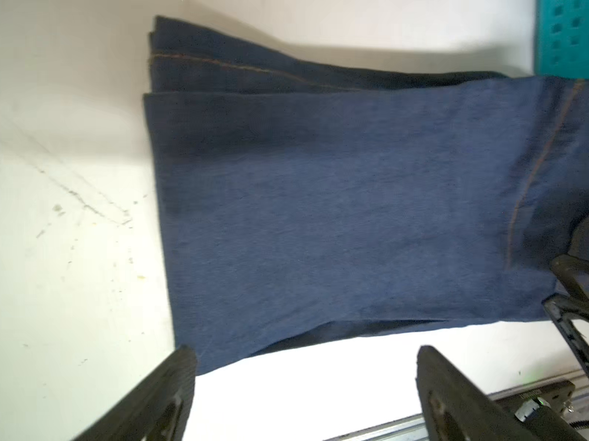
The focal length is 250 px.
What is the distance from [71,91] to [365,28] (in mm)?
182

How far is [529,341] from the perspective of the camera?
1.067 ft

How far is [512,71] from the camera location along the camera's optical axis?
0.628ft

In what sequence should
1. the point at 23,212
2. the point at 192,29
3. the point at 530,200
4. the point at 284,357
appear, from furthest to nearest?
the point at 284,357 > the point at 530,200 > the point at 23,212 > the point at 192,29

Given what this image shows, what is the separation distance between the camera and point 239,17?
0.488ft

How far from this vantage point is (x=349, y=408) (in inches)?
11.16

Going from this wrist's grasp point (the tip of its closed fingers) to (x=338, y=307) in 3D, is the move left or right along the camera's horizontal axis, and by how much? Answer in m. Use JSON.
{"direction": "right", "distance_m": 0.034}

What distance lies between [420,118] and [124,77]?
0.598 feet

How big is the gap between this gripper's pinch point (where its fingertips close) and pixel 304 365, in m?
0.179

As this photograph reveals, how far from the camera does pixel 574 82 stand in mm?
152

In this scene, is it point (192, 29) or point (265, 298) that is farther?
point (265, 298)

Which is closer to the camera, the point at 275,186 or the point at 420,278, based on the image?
the point at 275,186

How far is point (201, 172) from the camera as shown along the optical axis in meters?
0.155

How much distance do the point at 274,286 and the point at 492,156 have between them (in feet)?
0.615

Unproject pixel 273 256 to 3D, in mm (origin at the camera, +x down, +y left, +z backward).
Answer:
(24, 15, -180)

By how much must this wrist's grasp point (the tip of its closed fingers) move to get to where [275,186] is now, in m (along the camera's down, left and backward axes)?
(-0.071, 0.016, -0.069)

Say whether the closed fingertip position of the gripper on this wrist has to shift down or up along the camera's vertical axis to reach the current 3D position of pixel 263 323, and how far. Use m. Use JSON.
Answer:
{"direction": "down", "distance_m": 0.025}

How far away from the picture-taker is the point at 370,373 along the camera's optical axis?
0.274 m

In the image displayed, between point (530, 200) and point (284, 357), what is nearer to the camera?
point (530, 200)

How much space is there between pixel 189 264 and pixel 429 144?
0.617ft

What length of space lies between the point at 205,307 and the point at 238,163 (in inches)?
4.15

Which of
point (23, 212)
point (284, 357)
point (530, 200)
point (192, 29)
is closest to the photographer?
point (192, 29)

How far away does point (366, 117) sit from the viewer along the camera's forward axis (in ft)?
0.506

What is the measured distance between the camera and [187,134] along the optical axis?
147 millimetres

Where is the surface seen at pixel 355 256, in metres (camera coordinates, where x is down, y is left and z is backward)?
(0.027, -0.048, -0.192)

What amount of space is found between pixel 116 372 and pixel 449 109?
308 mm

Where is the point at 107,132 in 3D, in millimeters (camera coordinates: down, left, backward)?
(-50, 111, -153)
